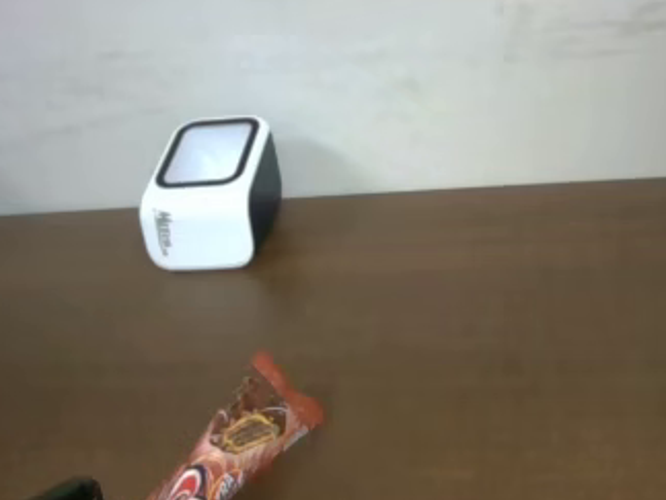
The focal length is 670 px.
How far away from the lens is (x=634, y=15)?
0.518 meters

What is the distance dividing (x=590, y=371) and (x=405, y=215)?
0.861 feet

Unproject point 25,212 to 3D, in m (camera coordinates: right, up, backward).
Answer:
(-0.316, 0.038, -0.750)

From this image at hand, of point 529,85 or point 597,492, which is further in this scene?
point 529,85

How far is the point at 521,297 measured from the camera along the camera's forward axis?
1.445 ft

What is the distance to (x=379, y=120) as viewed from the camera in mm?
612

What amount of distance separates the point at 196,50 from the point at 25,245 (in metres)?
0.242

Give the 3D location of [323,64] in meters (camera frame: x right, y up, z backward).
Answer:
(-0.006, 0.163, -0.601)

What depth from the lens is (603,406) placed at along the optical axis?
1.092ft

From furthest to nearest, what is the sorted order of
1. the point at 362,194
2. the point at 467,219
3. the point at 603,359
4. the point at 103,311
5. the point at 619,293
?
the point at 362,194 → the point at 467,219 → the point at 103,311 → the point at 619,293 → the point at 603,359

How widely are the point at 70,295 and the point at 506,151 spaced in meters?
0.385

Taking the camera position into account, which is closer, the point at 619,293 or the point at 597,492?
the point at 597,492

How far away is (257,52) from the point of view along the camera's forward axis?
610 millimetres

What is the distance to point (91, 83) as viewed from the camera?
26.03 inches

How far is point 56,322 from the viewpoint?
1.716 ft

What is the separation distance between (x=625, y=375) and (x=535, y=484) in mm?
96

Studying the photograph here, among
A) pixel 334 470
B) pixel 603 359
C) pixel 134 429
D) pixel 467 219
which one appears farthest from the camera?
pixel 467 219

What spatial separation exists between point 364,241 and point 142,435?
0.241 m

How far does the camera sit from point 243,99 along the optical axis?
2.083 feet

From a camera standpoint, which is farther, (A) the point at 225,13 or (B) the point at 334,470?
(A) the point at 225,13

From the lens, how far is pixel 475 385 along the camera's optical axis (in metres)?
0.368

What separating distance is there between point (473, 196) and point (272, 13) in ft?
0.774

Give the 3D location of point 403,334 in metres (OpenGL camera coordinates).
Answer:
(0.046, -0.054, -0.426)
